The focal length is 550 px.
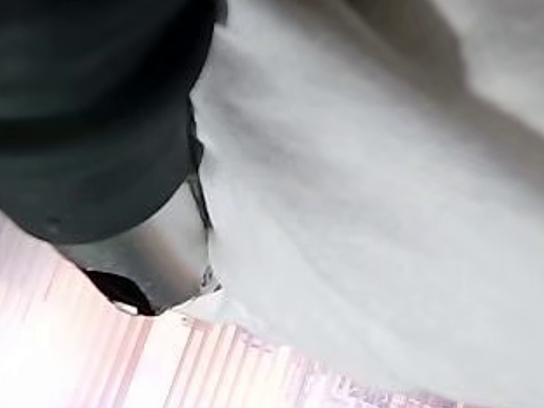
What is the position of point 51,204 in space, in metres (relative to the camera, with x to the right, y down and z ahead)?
(-0.031, 0.000, 0.077)

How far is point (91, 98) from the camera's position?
0.216 ft

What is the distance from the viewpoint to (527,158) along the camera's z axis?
68 millimetres

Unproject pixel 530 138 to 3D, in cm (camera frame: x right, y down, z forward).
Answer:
(3.2, -0.8, 6.9)

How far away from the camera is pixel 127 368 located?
5.043 ft

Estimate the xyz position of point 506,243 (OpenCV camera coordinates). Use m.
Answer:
(0.031, 0.005, 0.072)

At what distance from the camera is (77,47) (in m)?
0.059

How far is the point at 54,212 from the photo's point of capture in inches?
3.13

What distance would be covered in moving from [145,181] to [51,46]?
28 mm

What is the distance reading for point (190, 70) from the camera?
0.073 meters

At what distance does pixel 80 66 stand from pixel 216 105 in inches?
1.04

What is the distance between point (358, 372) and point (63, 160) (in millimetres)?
74

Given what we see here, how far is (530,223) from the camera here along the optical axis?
69 millimetres

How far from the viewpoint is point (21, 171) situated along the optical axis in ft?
0.224

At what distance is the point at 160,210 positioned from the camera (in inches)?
3.64
